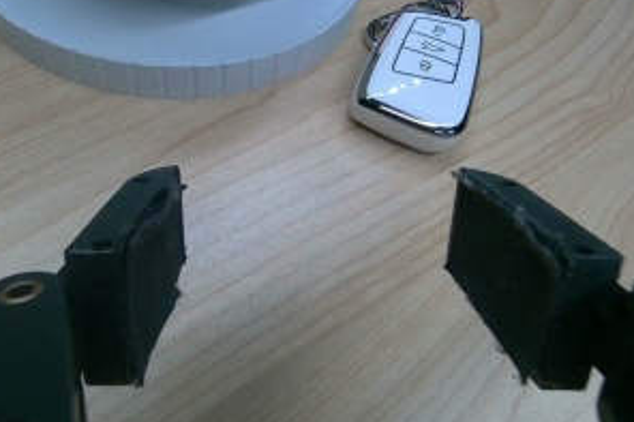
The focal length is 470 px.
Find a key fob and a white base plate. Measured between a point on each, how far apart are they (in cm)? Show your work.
Key fob: pixel (412, 99), depth ≈ 16.0 cm
White base plate: pixel (131, 37), depth ≈ 16.4 cm
Offset in the image plane ≈ 10.0 cm
Depth offset = 16.4 - 16.0 = 0.4 cm
Total distance = sqrt(offset in the image plane^2 + depth offset^2) = sqrt(10.0^2 + 0.4^2) = 10.0 cm
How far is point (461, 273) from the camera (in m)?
0.094
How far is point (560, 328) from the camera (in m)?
0.068
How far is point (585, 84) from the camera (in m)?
0.203
